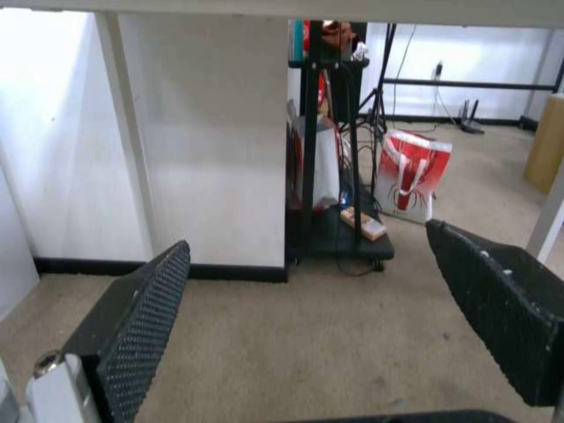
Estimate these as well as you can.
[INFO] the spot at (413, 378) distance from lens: 30 in
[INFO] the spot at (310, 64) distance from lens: 35 in
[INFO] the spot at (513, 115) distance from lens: 111 in
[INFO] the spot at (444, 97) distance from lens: 109 in
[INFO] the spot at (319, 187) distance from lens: 44 in
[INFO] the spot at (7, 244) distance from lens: 34 in
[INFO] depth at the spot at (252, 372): 30 in
